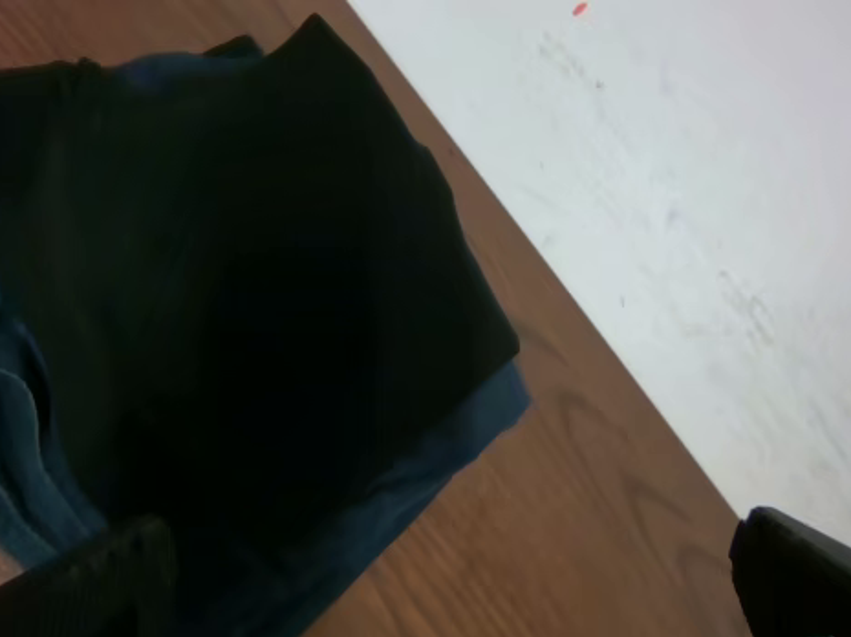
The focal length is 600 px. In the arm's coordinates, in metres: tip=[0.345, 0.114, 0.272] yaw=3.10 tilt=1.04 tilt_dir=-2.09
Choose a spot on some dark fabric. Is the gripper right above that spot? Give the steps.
Dark fabric: pixel (205, 213)
Spot straight below the gripper: (104, 571)
Gap right in the picture ≈ -0.016 m (as if seen from straight overhead; perspective puts the point's pixel right of the landing spot)
Gap up in the picture ≈ 0.135 m
Picture right, in the arm's axes = (cos(yaw), sin(yaw)) = (cos(3.10), sin(3.10)) = (-0.999, 0.042)
Picture up, in the arm's axes = (-sin(yaw), cos(yaw)) = (-0.042, -0.999)
Move = gap right · picture right + gap up · picture up = -0.016 · (-0.999, 0.042) + 0.135 · (-0.042, -0.999) = (0.010, -0.136) m
Goal = tip + move = (0.345, 0.114) + (0.010, -0.136) = (0.355, -0.022) m
Distance to move = √(0.010² + (-0.136)²) = 0.136 m
Lined up (within 0.02 m)? 0.136 ≥ 0.02, so no
